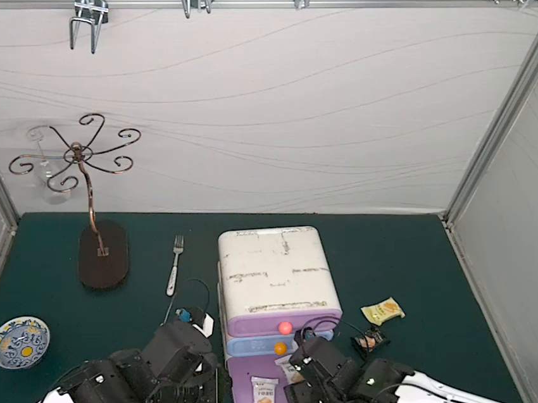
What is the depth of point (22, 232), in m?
1.199
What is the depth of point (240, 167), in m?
1.147
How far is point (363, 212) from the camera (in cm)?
127.9
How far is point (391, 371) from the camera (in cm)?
60.7
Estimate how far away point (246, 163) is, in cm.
115.9
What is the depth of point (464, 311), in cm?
106.7
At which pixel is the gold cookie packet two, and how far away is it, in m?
(378, 314), 1.031 m
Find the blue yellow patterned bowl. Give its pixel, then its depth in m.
(19, 342), 0.975 m
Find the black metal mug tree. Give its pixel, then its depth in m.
(102, 252), 1.129 m
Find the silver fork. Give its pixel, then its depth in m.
(178, 246), 1.162 m
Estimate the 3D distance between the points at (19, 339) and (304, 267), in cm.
61.1
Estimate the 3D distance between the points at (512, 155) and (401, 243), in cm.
31.0
